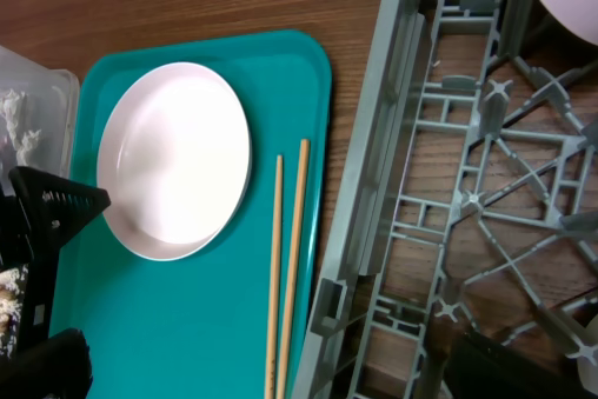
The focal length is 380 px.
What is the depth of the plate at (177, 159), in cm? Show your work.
Physical span ≈ 18.2 cm
Opposite edges: (174, 62), (174, 259)
Apparent span = 259 - 62 = 197 px
Depth = focal length × physical span / apparent span = 380 × 18.2 / 197 = 35.1 cm
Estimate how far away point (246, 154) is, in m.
0.312
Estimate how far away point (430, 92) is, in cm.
26.5
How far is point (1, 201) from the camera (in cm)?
26.6
